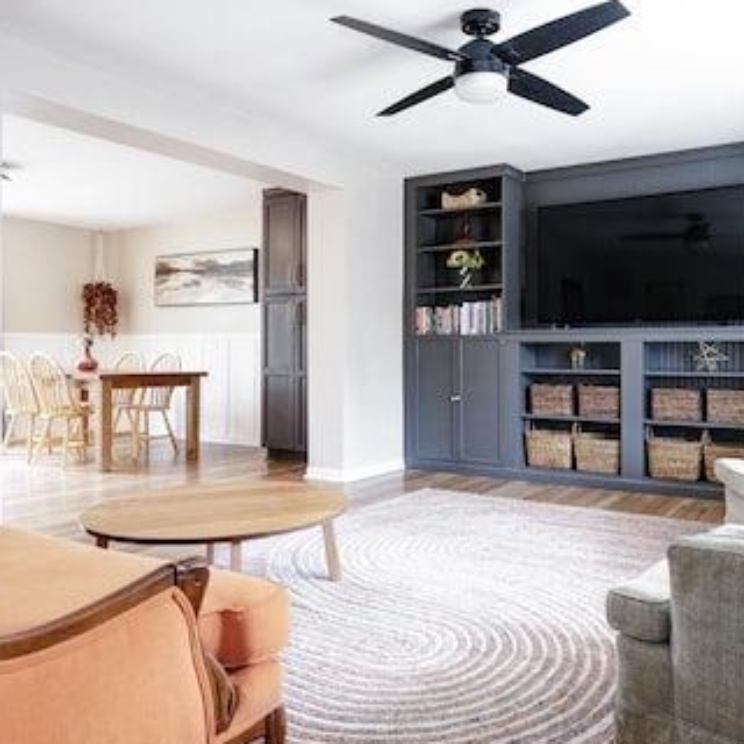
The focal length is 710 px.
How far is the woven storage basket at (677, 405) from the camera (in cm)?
473.4
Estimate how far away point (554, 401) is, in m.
5.215
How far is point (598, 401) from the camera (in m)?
5.047
